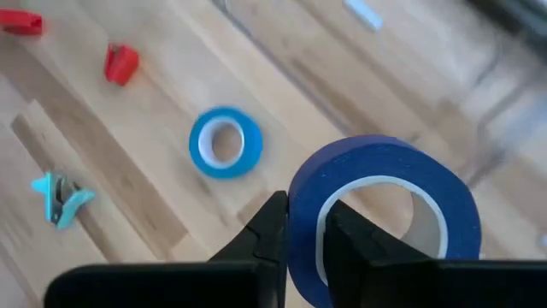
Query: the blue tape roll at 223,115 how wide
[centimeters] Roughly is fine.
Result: 6
